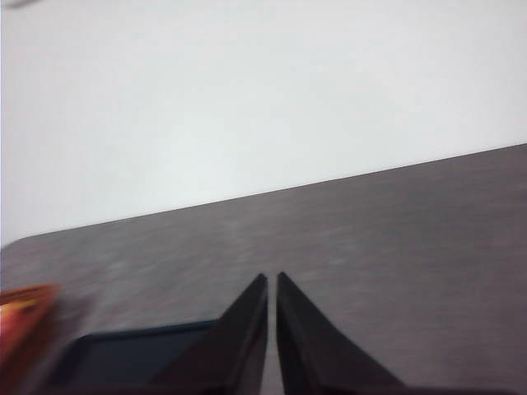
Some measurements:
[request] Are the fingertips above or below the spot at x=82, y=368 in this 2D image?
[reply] above
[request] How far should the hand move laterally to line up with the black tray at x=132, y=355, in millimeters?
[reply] left 170mm
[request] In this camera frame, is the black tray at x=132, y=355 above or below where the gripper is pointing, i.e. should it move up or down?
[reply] down
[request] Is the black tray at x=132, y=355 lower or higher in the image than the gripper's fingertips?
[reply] lower
